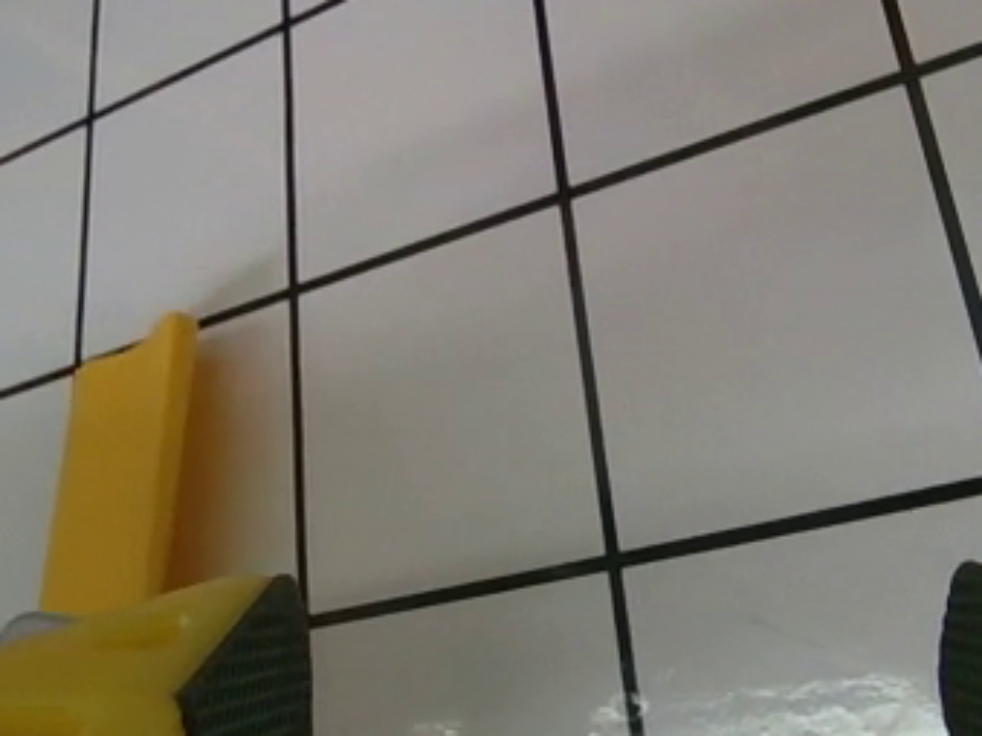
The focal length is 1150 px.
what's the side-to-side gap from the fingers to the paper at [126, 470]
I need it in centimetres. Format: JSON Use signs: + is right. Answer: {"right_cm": -15.1}
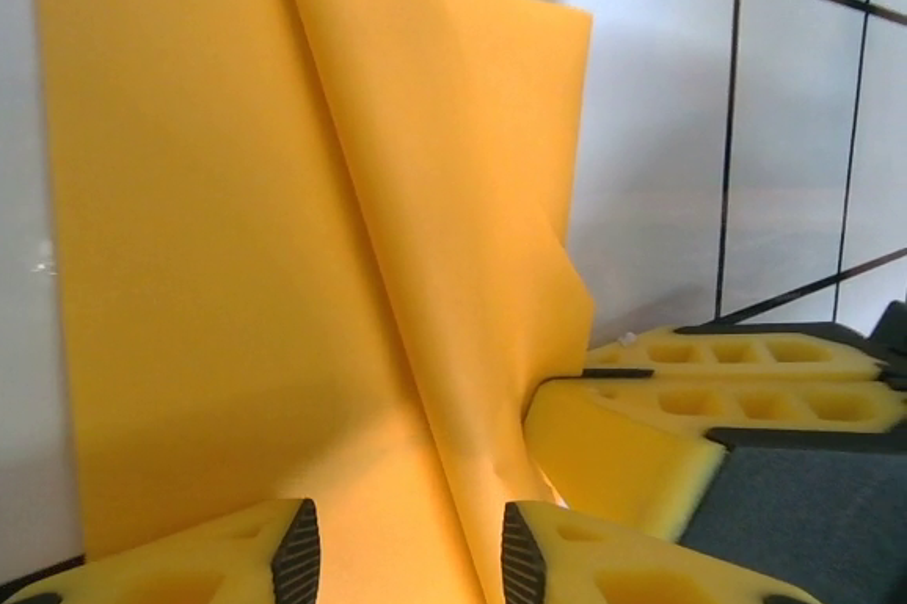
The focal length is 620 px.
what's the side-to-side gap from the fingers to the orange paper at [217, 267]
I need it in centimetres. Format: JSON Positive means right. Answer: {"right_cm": -2.8}
